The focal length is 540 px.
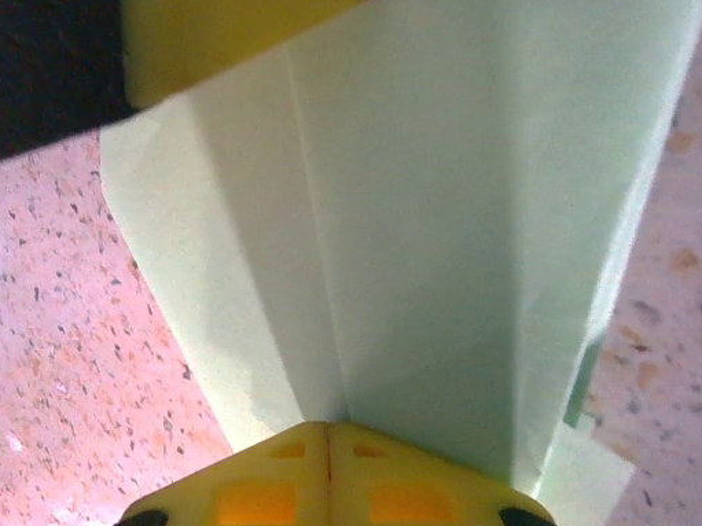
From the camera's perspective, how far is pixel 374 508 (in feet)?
0.233

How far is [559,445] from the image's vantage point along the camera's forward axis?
7.3 centimetres

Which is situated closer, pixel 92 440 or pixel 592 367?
pixel 592 367

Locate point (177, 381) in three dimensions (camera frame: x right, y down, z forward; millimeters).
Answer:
(-38, 26, 116)

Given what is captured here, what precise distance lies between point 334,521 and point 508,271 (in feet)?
0.116

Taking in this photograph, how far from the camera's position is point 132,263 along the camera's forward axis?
0.114 m

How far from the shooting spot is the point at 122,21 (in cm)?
4.2

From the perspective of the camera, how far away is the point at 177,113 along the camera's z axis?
0.082 metres

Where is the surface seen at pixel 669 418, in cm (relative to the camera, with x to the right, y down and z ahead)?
(3.7, 1.8, 6.5)

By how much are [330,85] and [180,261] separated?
0.144ft

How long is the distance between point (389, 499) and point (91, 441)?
10.6 centimetres

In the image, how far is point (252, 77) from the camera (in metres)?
0.071

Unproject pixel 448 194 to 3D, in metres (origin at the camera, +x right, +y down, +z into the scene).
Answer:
(0.012, -0.008, 0.065)

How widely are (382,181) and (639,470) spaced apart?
0.048 meters

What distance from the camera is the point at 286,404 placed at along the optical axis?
91mm

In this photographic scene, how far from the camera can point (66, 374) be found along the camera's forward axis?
143 millimetres

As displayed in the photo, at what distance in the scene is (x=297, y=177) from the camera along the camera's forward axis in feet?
0.235

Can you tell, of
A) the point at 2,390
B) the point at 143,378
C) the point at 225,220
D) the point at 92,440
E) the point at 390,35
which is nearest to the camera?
the point at 390,35

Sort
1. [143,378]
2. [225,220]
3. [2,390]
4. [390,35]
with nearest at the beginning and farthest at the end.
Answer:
[390,35], [225,220], [143,378], [2,390]

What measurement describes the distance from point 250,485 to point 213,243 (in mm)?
37

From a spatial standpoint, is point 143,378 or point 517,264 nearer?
point 517,264

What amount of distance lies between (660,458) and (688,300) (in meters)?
0.020
